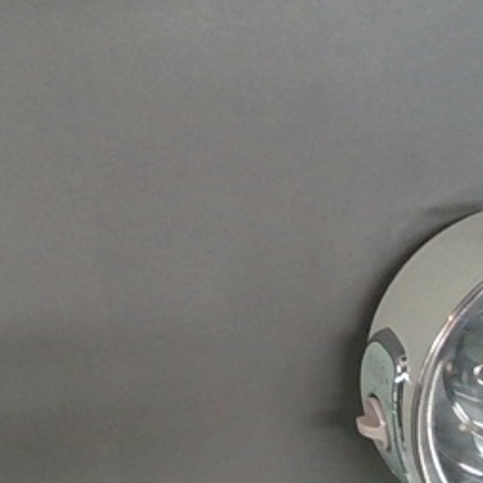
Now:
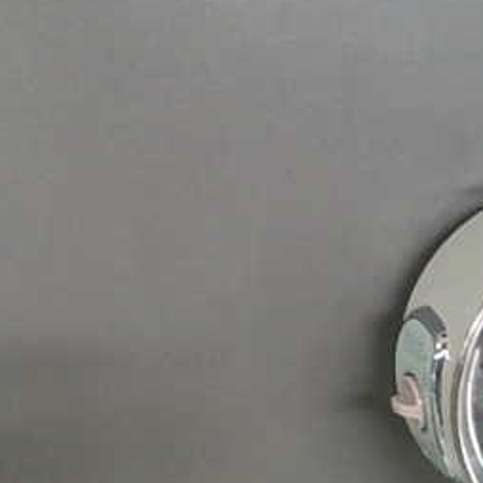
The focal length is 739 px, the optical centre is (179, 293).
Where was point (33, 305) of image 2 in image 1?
[5, 335]
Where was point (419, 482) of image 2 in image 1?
out of view
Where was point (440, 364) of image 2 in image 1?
[400, 386]
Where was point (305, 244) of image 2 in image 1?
[270, 268]
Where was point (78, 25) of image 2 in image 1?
[39, 61]
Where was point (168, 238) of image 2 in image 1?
[135, 266]
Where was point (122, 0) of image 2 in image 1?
[82, 35]
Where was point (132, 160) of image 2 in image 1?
[97, 191]
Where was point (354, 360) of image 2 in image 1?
[322, 378]
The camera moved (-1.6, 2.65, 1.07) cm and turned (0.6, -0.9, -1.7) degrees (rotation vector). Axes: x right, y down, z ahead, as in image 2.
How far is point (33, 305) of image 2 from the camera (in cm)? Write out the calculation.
In image 1: (5, 335)
Lens distortion: small
Without the rotation = (5, 335) rotated by (-0.6, 0.9, 1.7) degrees = (16, 338)
Shift in y = 338 - 305 = 33 px
Pixels from centre = 338 - 293 = 45 px
Depth = (focal length * move down - pixels from centre * move ahead) / shift = (739 * 2.65 - 45 * 1.07) / 33 = (1958.35 - 48.15) / 33 = 1910.2 / 33 = 57.9 cm
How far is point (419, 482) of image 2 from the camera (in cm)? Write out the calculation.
In image 1: out of view, so can't triangulate
Depth by eye: about 62.0 cm
